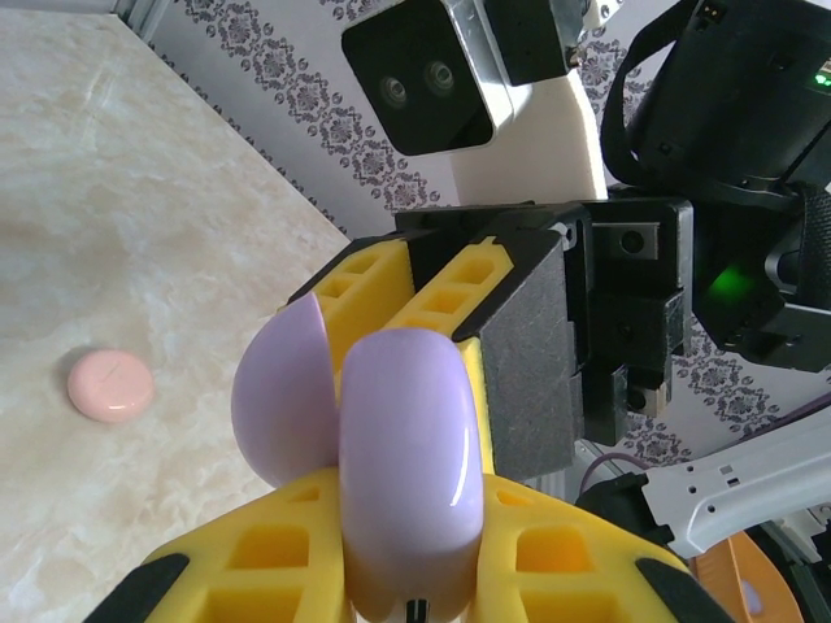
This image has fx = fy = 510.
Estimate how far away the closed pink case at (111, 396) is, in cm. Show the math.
True size ≈ 4.8 cm
Edge pixels: (111, 349), (111, 423)
Apparent size = 423 − 349 = 74 px
Depth = focal length × true size / apparent size = 510 × 4.8 / 74 = 33.1 cm
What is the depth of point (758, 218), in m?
0.20
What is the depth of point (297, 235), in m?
0.59
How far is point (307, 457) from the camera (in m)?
0.09
